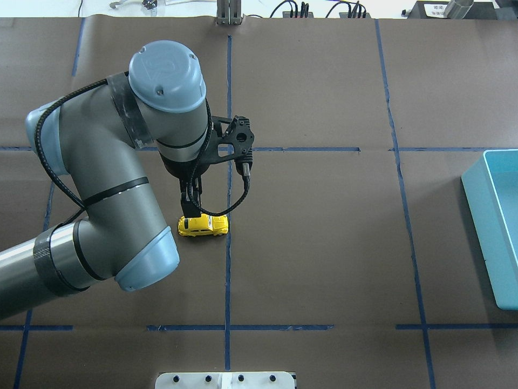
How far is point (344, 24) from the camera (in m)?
1.03
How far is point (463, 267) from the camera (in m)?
0.80
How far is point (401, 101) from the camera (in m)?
0.94
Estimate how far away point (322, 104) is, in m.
0.94
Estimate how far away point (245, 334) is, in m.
0.76
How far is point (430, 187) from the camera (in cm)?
86.4
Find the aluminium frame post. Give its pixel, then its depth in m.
(228, 12), 0.992 m
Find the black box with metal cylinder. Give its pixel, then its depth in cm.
(435, 9), 110.2 cm
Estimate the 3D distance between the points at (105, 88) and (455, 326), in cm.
78.2
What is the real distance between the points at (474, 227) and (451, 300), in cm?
17.2
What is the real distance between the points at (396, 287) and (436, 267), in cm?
9.8
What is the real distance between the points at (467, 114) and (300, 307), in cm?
63.8
